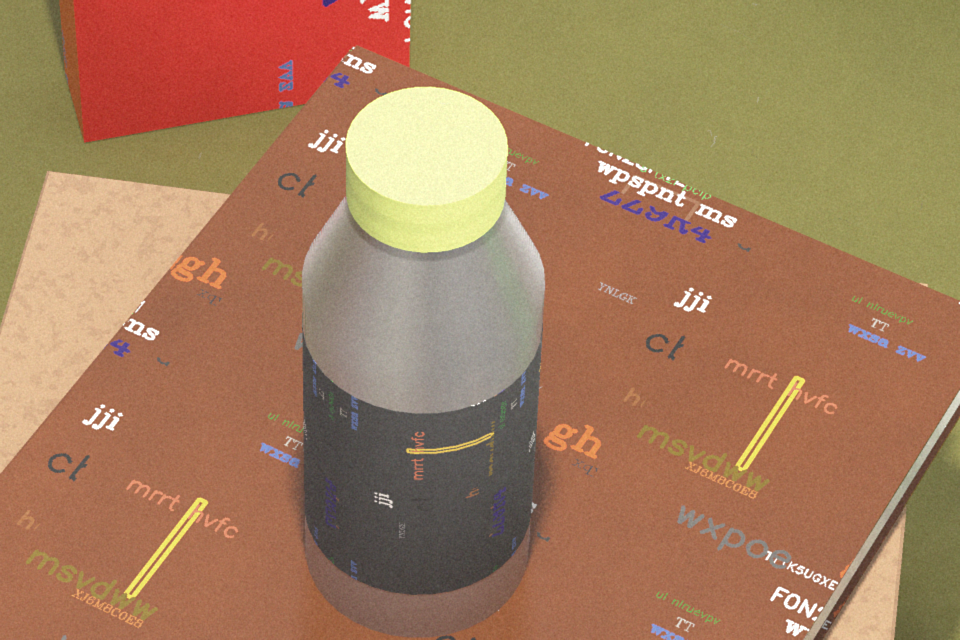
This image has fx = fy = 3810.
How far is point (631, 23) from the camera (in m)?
1.06
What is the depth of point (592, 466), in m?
0.82
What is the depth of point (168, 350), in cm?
83.4
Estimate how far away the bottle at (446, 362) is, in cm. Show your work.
Physical size ~ 4.6 cm
Opposite edges: (303, 362), (540, 362)
Size in pixels = 540 - 303 = 237 px
Distance = focal length * physical size / size in pixels = 3810 * 4.6 / 237 = 73.9 cm
